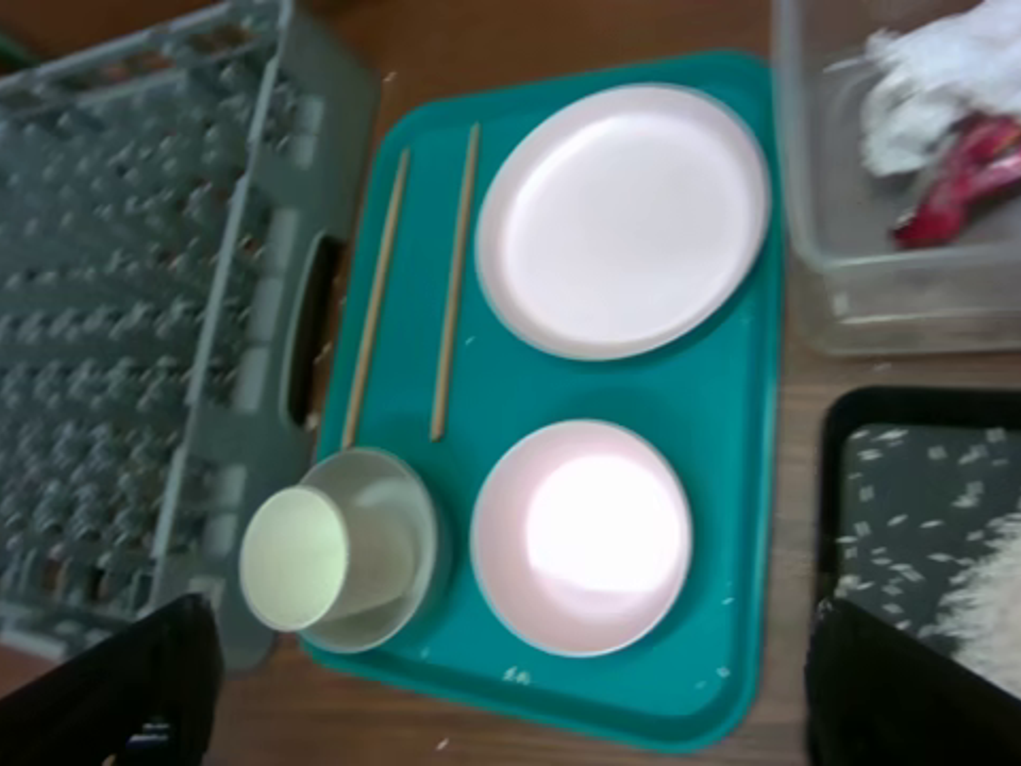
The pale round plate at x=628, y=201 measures 19 cm across.
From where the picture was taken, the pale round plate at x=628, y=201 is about 45 cm away.
